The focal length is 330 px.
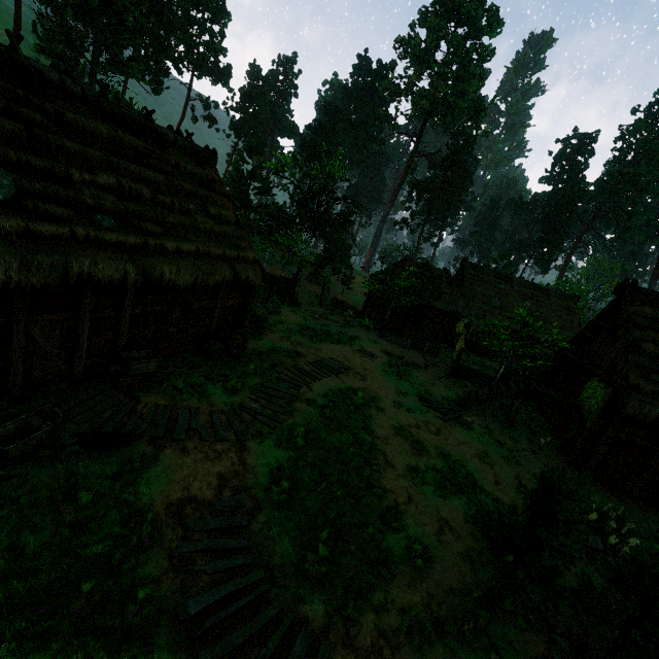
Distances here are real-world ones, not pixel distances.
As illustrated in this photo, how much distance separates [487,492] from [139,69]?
5409 centimetres

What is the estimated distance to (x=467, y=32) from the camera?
52.6 meters

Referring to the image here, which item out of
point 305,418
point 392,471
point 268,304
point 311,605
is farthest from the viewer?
point 268,304

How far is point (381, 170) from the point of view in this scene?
2699 inches

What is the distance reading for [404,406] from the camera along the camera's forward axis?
14484mm

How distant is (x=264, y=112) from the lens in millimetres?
57312

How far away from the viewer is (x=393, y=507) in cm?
889

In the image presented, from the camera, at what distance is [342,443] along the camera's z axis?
10562mm

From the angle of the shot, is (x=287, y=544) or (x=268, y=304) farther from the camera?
(x=268, y=304)

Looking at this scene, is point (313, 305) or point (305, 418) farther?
point (313, 305)

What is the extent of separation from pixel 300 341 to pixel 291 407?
6908 millimetres

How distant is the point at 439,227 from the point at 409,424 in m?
58.7

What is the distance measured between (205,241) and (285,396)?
6463 mm

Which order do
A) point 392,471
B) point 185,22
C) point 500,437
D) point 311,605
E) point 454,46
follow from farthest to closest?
point 454,46 > point 185,22 > point 500,437 > point 392,471 > point 311,605

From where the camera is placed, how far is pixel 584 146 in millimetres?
60750

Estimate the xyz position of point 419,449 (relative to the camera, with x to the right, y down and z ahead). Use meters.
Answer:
(3.19, 4.25, 11.66)

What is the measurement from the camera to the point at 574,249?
61875 mm

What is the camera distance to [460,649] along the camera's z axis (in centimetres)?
627

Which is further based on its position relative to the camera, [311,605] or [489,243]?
[489,243]

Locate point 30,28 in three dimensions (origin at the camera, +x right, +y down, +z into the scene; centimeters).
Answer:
(-5906, -5947, 6506)

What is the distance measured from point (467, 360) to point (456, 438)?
46.6ft

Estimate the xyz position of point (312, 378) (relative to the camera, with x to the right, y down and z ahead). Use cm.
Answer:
(-73, 211, 1420)

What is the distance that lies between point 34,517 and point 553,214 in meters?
76.0
